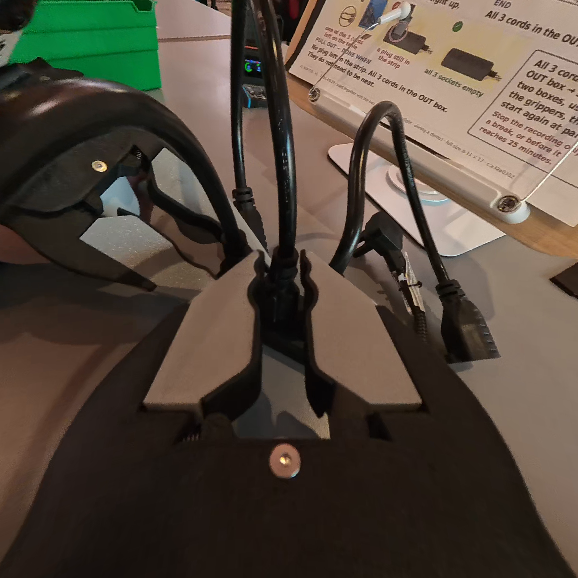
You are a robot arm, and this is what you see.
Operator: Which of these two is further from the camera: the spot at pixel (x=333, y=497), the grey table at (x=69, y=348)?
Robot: The grey table at (x=69, y=348)
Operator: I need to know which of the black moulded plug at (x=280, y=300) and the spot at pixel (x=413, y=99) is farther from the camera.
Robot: The spot at pixel (x=413, y=99)
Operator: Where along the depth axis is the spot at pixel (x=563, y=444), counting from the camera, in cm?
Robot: 19.1 centimetres
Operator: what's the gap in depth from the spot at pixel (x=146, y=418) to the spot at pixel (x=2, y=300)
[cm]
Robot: 12.6 centimetres
